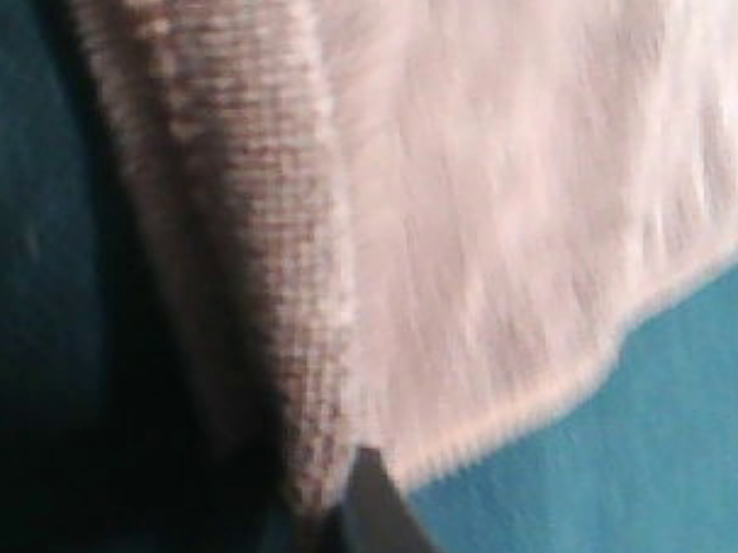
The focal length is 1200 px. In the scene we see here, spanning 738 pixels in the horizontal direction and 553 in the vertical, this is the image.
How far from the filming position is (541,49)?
180 mm

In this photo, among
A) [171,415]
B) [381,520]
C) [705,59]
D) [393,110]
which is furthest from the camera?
[705,59]

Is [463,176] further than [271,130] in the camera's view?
Yes

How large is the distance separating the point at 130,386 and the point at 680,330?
14.6cm

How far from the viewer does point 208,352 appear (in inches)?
4.80

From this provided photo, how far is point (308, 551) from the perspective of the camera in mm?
103

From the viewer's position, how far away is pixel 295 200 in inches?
4.59

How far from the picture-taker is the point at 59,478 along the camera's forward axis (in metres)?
0.115

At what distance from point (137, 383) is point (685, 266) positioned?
0.140 meters

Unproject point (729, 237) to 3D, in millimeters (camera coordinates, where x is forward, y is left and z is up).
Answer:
(248, -72, 8)

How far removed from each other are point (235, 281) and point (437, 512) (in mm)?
70

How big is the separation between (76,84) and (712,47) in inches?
6.00

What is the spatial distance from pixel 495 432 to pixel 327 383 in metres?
0.066

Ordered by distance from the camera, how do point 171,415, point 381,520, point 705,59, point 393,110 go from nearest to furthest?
point 381,520 < point 171,415 < point 393,110 < point 705,59

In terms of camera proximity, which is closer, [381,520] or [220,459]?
[381,520]

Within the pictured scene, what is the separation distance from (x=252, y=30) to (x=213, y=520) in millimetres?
45

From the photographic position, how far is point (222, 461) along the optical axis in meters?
0.127

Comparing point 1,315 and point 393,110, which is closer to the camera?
point 1,315

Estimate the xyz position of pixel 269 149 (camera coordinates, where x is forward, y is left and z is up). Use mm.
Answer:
(115, 10, 12)

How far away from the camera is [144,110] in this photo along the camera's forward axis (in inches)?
4.47

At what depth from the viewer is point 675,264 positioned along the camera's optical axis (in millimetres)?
229

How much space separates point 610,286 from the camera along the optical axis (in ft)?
0.660

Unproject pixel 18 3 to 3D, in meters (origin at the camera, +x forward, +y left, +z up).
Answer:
(0.106, 0.031, 0.025)
